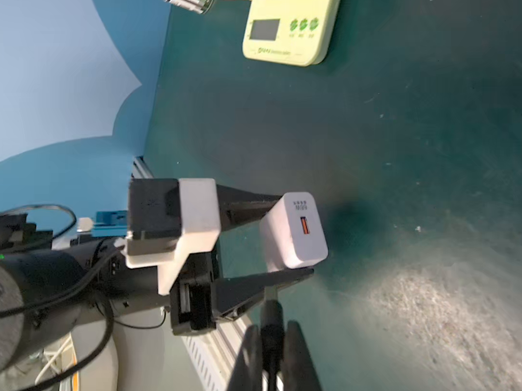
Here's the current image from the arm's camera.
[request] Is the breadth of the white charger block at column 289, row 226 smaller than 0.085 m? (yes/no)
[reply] Yes
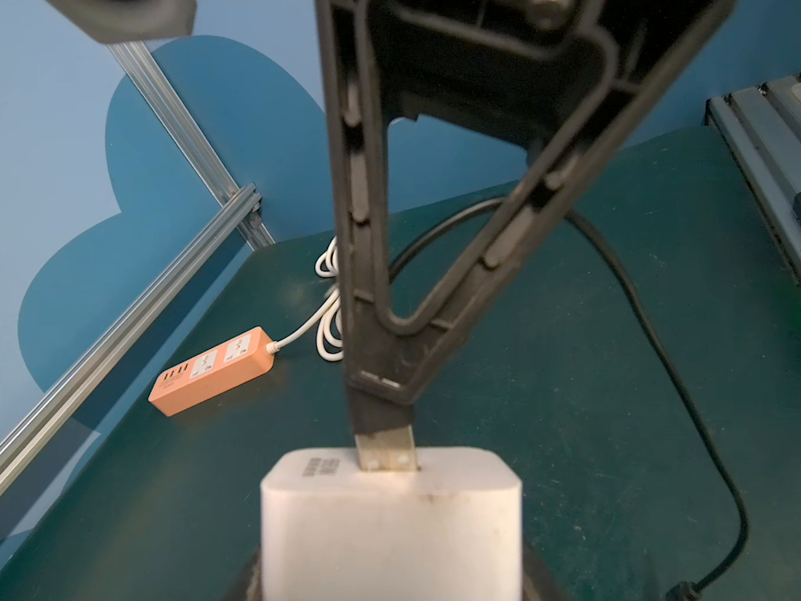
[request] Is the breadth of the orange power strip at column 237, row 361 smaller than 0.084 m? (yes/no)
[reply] Yes
